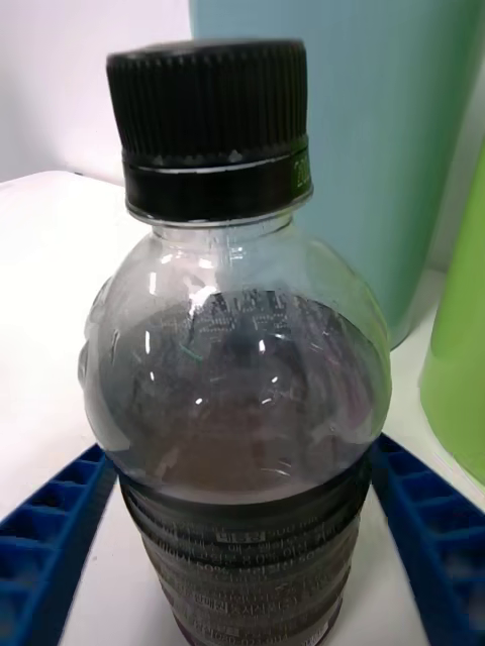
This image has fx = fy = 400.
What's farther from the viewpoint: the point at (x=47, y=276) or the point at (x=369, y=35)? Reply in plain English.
Of the point at (x=47, y=276) and the point at (x=369, y=35), the more remote from the camera is the point at (x=47, y=276).
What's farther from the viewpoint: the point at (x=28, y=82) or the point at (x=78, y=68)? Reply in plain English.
Of the point at (x=28, y=82) and the point at (x=78, y=68), the more remote from the camera is the point at (x=28, y=82).
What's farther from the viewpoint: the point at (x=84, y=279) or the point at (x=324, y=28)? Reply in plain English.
Of the point at (x=84, y=279) and the point at (x=324, y=28), the more remote from the camera is the point at (x=84, y=279).
